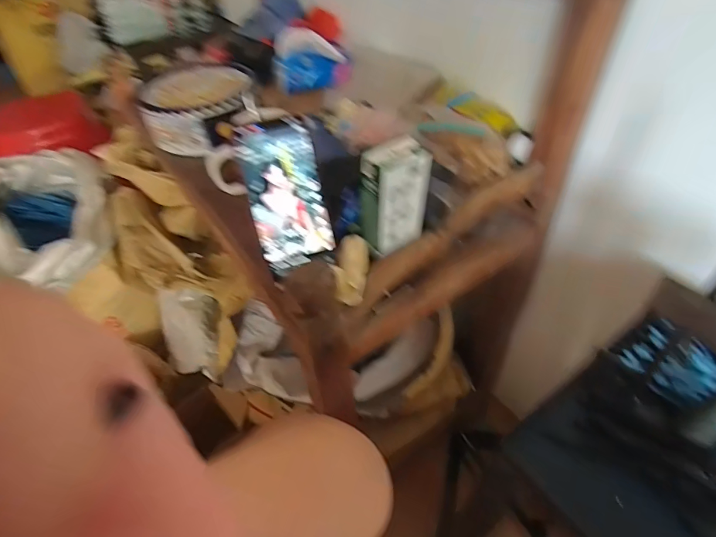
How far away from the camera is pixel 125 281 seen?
95.9 cm

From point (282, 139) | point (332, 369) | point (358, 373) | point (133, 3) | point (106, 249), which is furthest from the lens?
point (133, 3)

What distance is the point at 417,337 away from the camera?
0.698 meters

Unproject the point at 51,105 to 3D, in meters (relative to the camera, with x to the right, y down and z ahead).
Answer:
(-1.092, -0.582, 1.485)

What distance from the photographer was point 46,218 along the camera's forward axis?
1.082 meters

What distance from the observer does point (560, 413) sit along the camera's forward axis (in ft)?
1.247

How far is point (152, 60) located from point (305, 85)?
33.24 inches

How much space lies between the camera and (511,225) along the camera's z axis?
21.90 inches

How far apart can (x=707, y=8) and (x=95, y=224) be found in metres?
1.278

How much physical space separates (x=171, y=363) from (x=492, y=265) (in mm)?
824

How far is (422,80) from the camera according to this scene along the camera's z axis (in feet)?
2.093

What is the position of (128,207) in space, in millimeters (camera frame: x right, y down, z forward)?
(-508, -134, 922)

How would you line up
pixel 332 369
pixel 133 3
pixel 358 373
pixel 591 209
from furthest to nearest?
pixel 133 3
pixel 358 373
pixel 591 209
pixel 332 369

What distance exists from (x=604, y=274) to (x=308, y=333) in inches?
17.83

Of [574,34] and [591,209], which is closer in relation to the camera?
[574,34]

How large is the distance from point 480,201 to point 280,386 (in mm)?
441

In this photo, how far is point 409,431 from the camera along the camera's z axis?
871 millimetres

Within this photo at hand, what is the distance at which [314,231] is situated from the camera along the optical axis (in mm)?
439

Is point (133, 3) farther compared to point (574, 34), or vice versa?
point (133, 3)

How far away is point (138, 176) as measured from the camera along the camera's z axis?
918 mm

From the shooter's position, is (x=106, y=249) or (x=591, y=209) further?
(x=106, y=249)

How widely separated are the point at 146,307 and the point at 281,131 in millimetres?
800

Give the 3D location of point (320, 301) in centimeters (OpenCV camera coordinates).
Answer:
(-3.4, 3.0, 37.6)
